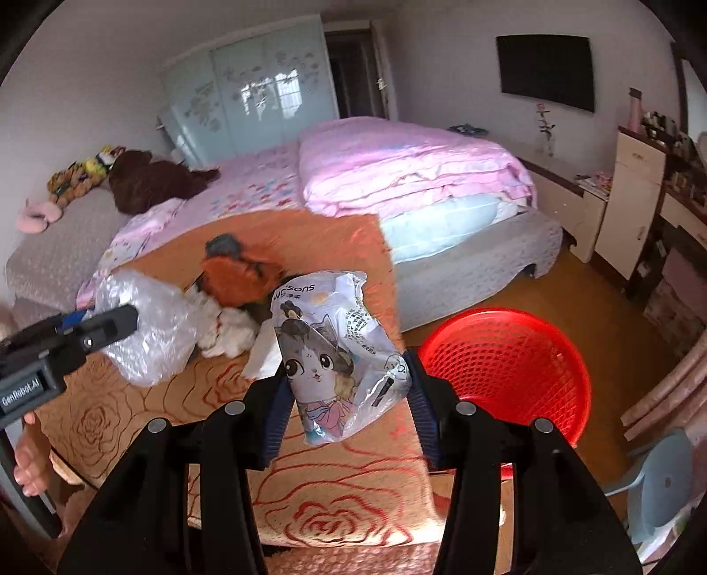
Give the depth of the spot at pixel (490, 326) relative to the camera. 31.2 centimeters
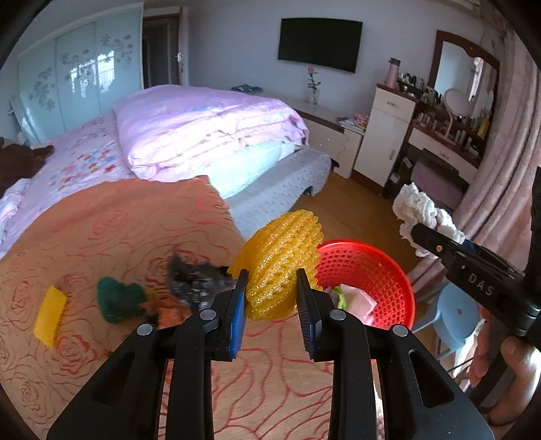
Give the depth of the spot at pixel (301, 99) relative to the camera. 187.1 centimeters
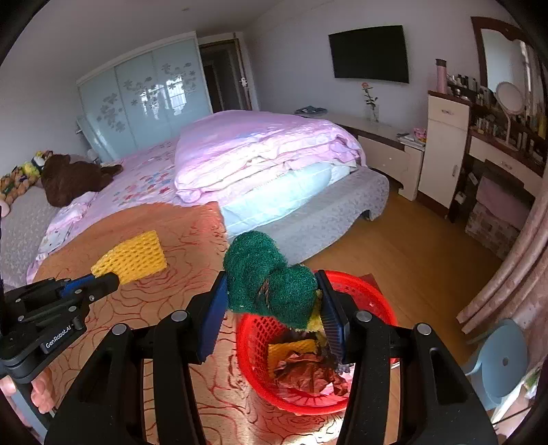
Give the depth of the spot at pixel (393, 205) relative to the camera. 124.7 centimeters
